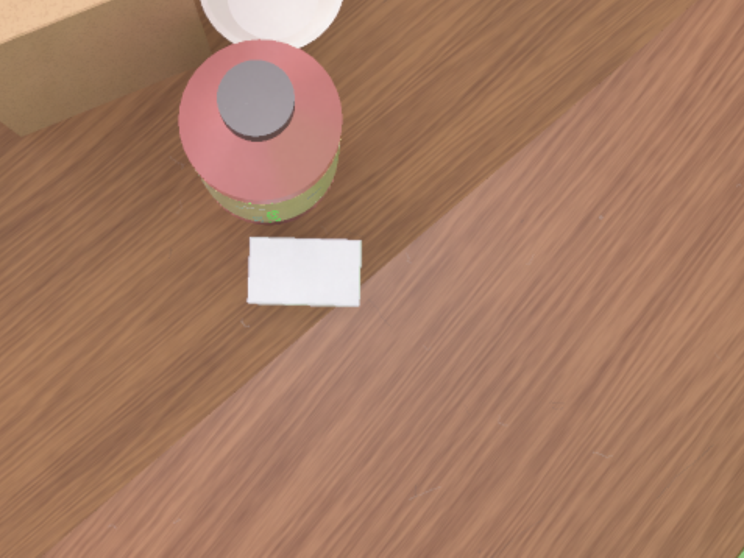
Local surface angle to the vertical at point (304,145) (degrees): 36
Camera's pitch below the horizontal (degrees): 86
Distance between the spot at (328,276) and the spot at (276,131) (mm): 132
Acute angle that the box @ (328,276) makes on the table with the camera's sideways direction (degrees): 1
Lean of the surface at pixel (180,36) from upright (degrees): 0
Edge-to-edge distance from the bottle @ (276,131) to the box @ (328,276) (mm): 8
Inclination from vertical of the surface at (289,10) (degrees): 90
